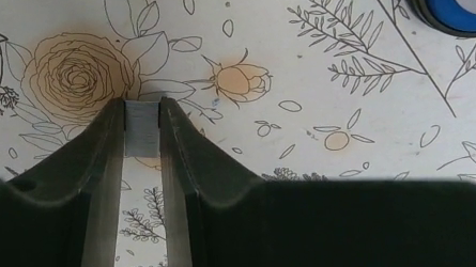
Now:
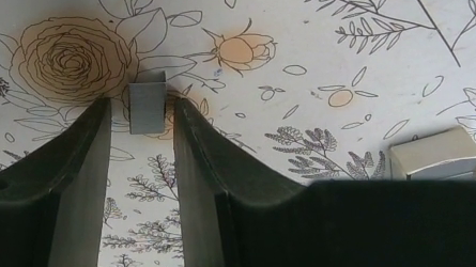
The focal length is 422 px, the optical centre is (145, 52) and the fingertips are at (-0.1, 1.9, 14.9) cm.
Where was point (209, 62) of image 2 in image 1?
[207, 90]
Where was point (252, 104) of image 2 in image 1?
[249, 139]
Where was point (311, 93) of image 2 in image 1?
[307, 133]
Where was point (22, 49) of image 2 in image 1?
[35, 62]
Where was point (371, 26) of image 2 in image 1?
[363, 66]
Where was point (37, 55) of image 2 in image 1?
[48, 68]
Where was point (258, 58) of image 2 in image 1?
[254, 90]
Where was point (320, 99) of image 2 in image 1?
[316, 140]
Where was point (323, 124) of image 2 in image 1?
[320, 169]
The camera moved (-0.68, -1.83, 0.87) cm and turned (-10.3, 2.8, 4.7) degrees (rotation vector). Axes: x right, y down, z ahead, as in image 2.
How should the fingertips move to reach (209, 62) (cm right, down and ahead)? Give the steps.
Match in image 1: (207, 90)
Lens distortion: small
Without the rotation = (207, 90) rotated by (10.3, -2.8, -4.7) degrees = (186, 10)
Shift in y = 10 - 62 = -52 px
Pixels from centre = 10 - 52 = -42 px
Depth = (focal length * move down - pixels from centre * move ahead) / shift = (422 * (-1.83) - (-42) * 0.87) / (-52) = (-772.26 - (-36.54)) / (-52) = -735.72 / (-52) = 14.1 cm
Right of the camera = (x - centre x) * depth / focal length = (209 - 145) * 14.1 / 422 = 2.1 cm
Down from the camera = (y - centre y) * depth / focal length = (62 - 52) * 14.1 / 422 = 0.3 cm
Offset = (right, down, depth) - fingertips = (2.1, 0.3, 14.1) - (-0.1, 1.9, 14.9) = (2.2, -1.6, -0.8) cm
Between the fingers? maybe
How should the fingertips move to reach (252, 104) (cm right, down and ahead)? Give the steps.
Match in image 1: (249, 139)
Lens distortion: small
Without the rotation = (249, 139) rotated by (10.3, -2.8, -4.7) degrees = (229, 54)
Shift in y = 54 - 104 = -50 px
Pixels from centre = 54 - 52 = 2 px
Depth = (focal length * move down - pixels from centre * move ahead) / shift = (422 * (-1.83) - 2 * 0.87) / (-50) = (-772.26 - 1.74) / (-50) = -774 / (-50) = 15.5 cm
Right of the camera = (x - centre x) * depth / focal length = (252 - 145) * 15.5 / 422 = 3.9 cm
Down from the camera = (y - centre y) * depth / focal length = (104 - 52) * 15.5 / 422 = 1.9 cm
Offset = (right, down, depth) - fingertips = (3.9, 1.9, 15.5) - (-0.1, 1.9, 14.9) = (4.0, 0.0, 0.6) cm
Between the fingers? maybe
